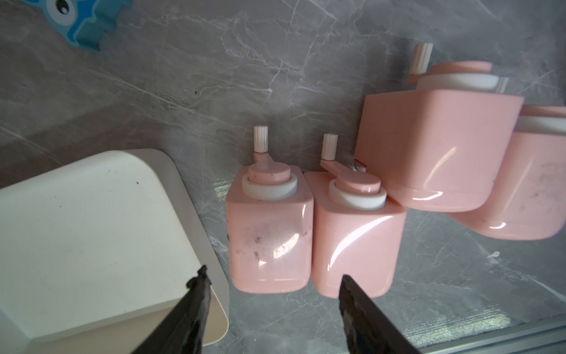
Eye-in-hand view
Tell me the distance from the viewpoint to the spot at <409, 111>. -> ~0.110 m
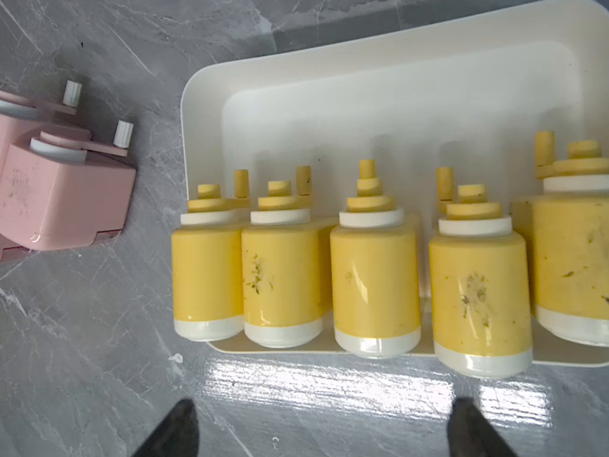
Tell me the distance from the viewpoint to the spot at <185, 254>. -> ~0.238 m
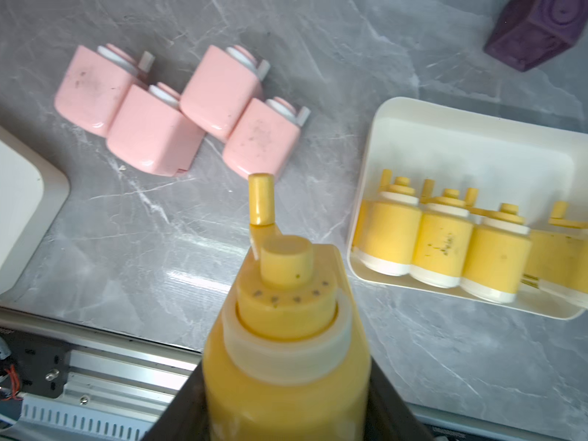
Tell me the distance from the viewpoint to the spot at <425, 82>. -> ~0.295 m
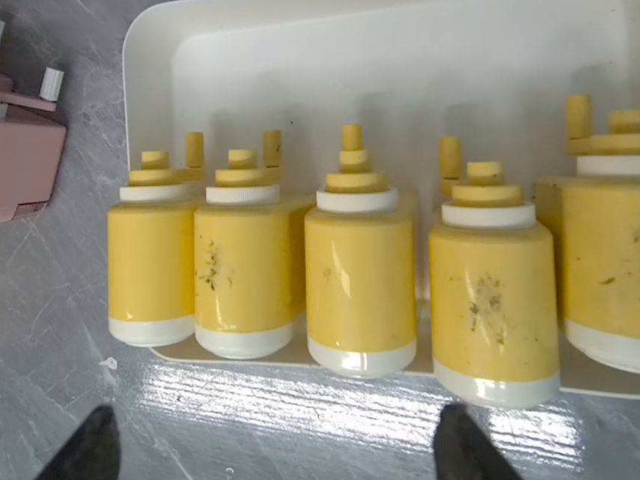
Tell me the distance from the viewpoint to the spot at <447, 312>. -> ~0.207 m
